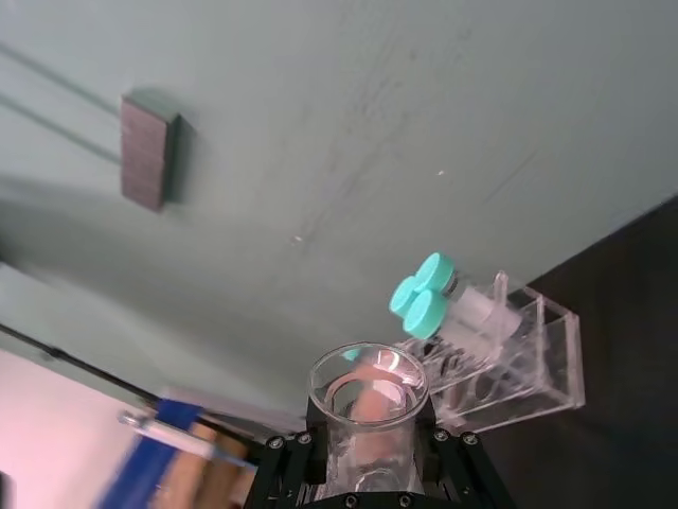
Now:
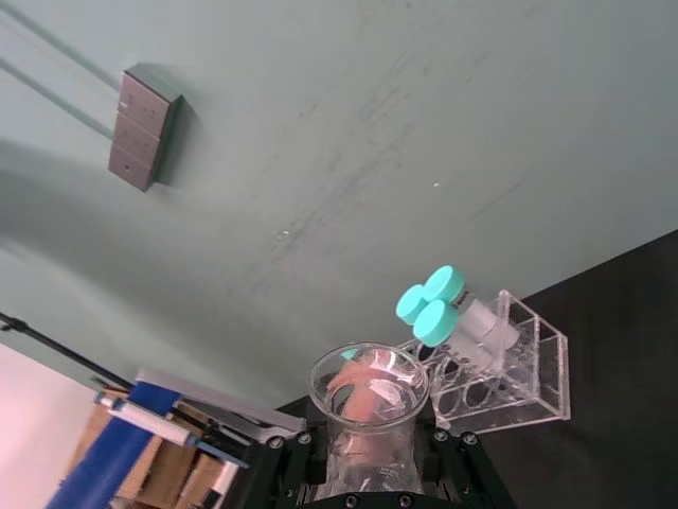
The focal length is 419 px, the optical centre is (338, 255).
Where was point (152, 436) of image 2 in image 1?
[176, 451]
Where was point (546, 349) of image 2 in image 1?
[556, 332]
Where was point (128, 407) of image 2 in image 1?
[154, 425]
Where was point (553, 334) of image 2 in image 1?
[561, 315]
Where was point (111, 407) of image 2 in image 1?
[138, 426]
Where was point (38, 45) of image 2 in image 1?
[43, 83]
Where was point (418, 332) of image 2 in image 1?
[408, 325]
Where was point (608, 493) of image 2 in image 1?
[628, 486]
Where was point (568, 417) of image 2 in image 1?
[582, 403]
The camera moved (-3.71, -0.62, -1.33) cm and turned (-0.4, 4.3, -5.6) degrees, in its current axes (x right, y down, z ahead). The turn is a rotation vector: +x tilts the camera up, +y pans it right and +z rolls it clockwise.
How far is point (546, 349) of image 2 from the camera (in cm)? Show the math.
Same point in image 1: (556, 332)
Lens distortion: small
Corrected for the turn = (556, 332) rotated by (0.4, -4.3, 5.6) degrees = (509, 345)
Shift in x = 509 - 546 = -37 px
Pixels from centre = 509 - 338 = 171 px
Depth = (focal length * move right - pixels from centre * move ahead) / shift = (419 * (-3.71) - 171 * (-1.33)) / (-37) = (-1554.49 - (-227.43)) / (-37) = -1327.06 / (-37) = 35.9 cm
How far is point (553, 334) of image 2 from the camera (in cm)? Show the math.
Same point in image 1: (561, 315)
Lens distortion: small
Corrected for the turn = (561, 315) rotated by (0.4, -4.3, 5.6) degrees = (516, 329)
Shift in x = 516 - 553 = -37 px
Pixels from centre = 516 - 338 = 178 px
Depth = (focal length * move right - pixels from centre * move ahead) / shift = (419 * (-3.71) - 178 * (-1.33)) / (-37) = (-1554.49 - (-236.74)) / (-37) = -1317.75 / (-37) = 35.6 cm
